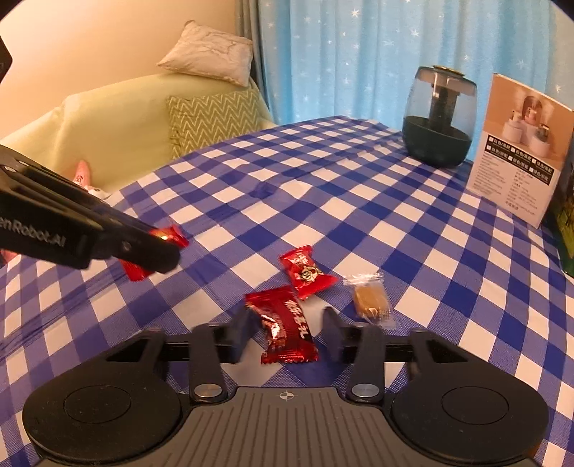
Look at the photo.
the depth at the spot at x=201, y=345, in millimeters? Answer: 79
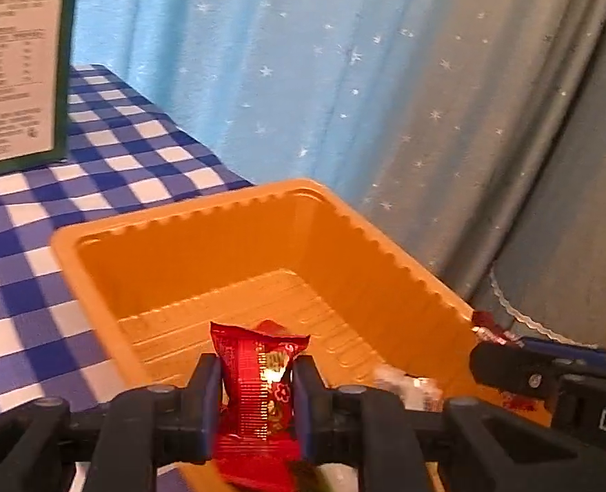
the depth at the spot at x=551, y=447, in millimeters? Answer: 77
